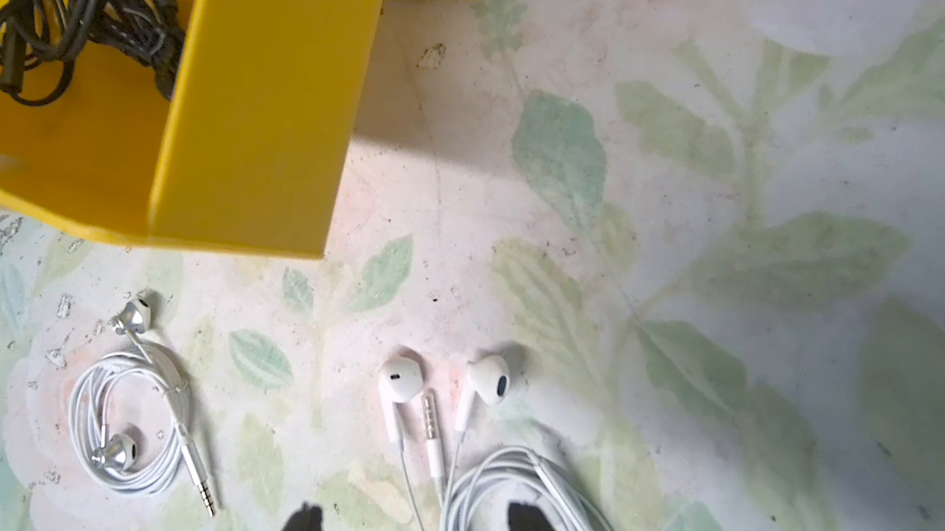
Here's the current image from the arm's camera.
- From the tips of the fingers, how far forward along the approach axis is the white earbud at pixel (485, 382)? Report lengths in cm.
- 7.9 cm
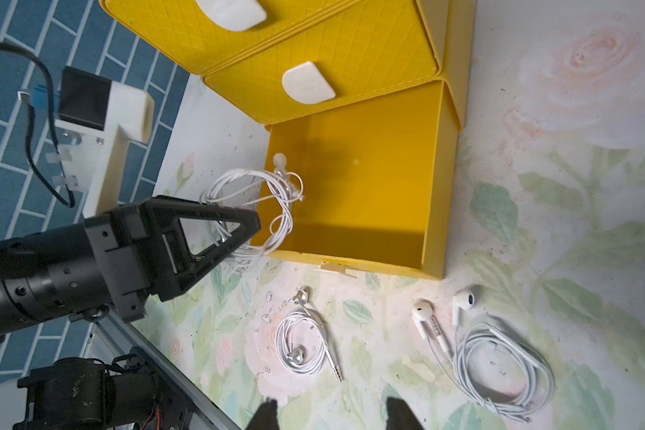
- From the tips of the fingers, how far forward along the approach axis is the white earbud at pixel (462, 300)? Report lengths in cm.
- 13.2 cm
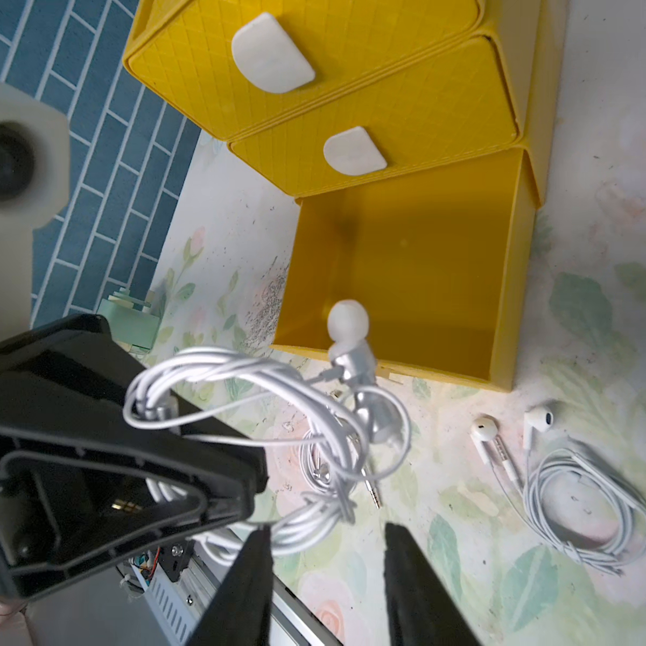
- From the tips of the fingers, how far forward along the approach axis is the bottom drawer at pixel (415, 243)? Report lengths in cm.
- 25.8 cm
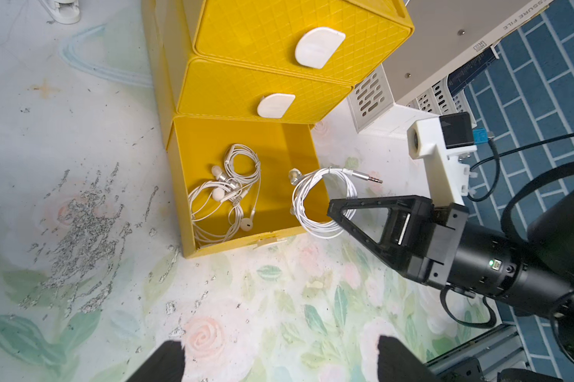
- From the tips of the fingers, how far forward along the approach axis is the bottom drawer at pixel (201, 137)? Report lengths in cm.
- 27.3 cm
